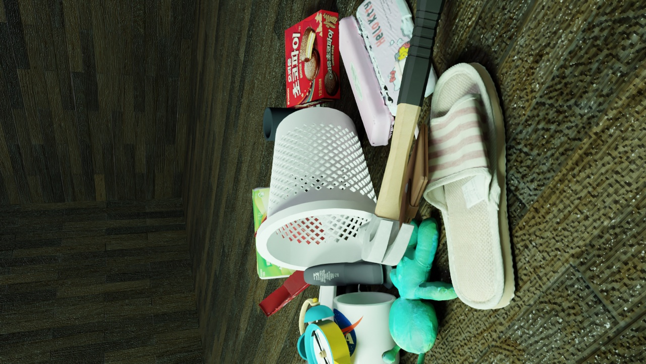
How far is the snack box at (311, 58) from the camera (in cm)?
87.1
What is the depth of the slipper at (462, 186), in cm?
49.2
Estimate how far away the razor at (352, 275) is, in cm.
69.0
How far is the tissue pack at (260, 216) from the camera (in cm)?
102.8
